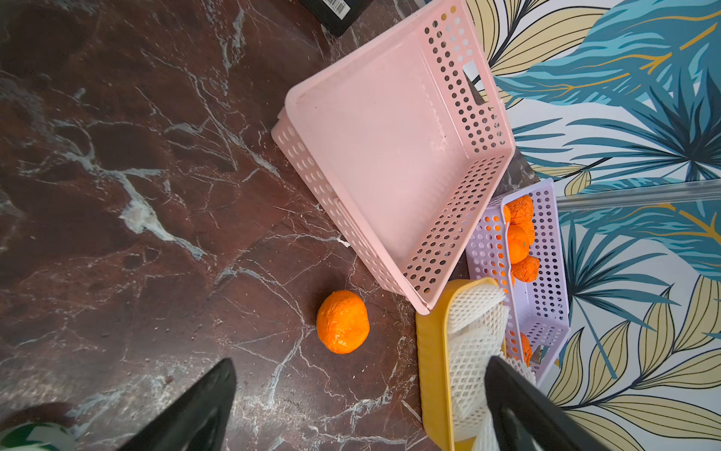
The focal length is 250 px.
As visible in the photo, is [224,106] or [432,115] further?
[432,115]

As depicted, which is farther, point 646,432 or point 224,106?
point 646,432

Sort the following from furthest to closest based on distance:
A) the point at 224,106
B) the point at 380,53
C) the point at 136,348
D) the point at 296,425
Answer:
the point at 380,53 > the point at 296,425 > the point at 224,106 > the point at 136,348

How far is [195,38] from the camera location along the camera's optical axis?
0.234 meters

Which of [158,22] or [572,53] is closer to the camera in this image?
[158,22]

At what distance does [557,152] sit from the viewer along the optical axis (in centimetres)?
66.0

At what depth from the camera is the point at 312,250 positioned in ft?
0.974

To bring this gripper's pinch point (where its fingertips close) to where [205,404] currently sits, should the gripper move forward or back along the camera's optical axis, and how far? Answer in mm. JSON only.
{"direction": "back", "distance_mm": 19}

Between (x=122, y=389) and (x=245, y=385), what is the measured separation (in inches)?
3.67

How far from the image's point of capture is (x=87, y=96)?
0.626 ft

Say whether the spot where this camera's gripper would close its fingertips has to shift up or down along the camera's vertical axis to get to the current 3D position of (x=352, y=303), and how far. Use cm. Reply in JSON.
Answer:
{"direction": "down", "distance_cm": 3.1}

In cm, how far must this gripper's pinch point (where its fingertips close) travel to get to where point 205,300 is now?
19.7

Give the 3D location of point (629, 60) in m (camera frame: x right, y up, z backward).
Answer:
(0.467, 0.266, -0.434)

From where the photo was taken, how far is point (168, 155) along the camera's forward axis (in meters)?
0.219

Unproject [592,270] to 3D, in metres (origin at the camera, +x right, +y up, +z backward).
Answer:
(0.659, -0.121, -0.712)

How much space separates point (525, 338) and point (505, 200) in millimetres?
264

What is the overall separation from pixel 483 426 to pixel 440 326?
148 mm

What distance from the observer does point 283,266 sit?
0.276 m

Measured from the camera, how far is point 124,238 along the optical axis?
201 millimetres

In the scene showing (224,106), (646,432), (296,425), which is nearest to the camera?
(224,106)

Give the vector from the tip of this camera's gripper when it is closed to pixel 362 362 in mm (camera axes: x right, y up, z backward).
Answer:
(3, -120, -238)

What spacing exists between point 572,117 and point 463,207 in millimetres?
404

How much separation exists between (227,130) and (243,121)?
0.019m

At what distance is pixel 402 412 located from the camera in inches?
14.69

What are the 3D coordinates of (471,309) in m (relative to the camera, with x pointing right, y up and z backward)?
(0.161, -0.114, -0.363)

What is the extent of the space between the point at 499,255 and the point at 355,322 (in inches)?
11.16

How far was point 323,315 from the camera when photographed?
0.891 feet
